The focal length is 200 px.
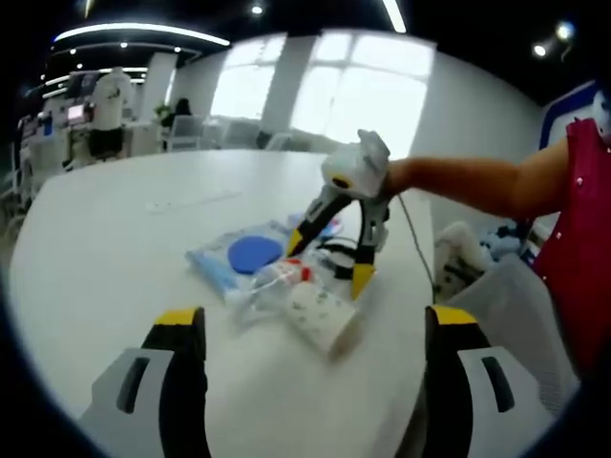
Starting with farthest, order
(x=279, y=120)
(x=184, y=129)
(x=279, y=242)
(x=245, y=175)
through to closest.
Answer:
(x=279, y=120)
(x=184, y=129)
(x=245, y=175)
(x=279, y=242)

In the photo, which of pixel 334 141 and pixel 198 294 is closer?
pixel 198 294

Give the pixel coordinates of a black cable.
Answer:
(329, 253)

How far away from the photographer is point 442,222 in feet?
6.760

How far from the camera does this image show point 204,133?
235.5 centimetres

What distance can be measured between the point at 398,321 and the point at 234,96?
14.161ft

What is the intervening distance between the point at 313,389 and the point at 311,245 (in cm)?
29.2

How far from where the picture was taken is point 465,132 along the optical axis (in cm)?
168.6

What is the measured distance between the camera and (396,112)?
6.779 feet

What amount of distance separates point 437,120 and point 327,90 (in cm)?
153.3

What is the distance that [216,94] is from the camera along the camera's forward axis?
11.240 feet

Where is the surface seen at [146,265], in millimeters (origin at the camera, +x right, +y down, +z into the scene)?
(-257, 64, 228)

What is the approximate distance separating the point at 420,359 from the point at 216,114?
4.770 meters

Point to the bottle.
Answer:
[277,280]

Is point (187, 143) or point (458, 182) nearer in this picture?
point (458, 182)

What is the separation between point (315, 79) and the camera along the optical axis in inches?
95.38

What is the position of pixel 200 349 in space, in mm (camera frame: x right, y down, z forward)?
(-50, 55, 66)

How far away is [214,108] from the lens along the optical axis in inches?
138.81

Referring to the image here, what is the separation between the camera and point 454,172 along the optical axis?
0.226 meters
